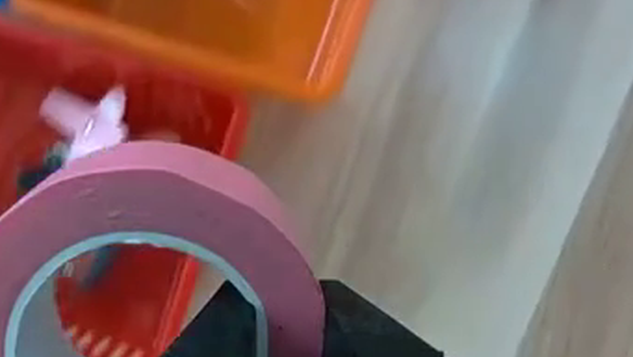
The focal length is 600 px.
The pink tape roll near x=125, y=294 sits 23.1 centimetres from the camera.
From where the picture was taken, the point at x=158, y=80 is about 19.2 centimetres away.
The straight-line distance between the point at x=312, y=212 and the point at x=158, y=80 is 8.0 centimetres.
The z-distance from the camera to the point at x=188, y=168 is 9.6 centimetres.
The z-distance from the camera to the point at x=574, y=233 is 23.6 centimetres.
